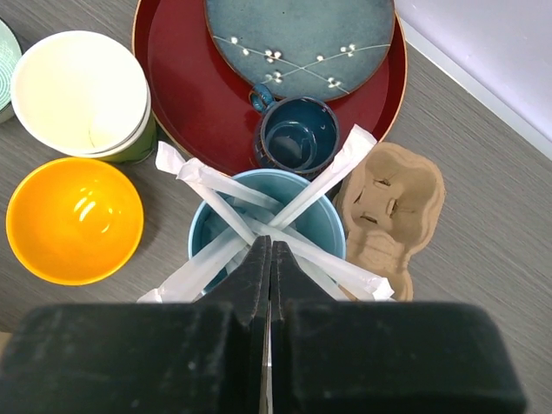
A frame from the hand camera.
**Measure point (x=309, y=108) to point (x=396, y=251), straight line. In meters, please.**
about 0.169 m

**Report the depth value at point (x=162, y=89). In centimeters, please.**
about 36.5 cm

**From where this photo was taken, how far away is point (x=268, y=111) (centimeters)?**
about 31.8 cm

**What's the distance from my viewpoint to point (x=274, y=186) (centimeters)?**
about 25.5 cm

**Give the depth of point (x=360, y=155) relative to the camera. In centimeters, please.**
about 19.1 cm

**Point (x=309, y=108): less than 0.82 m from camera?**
yep

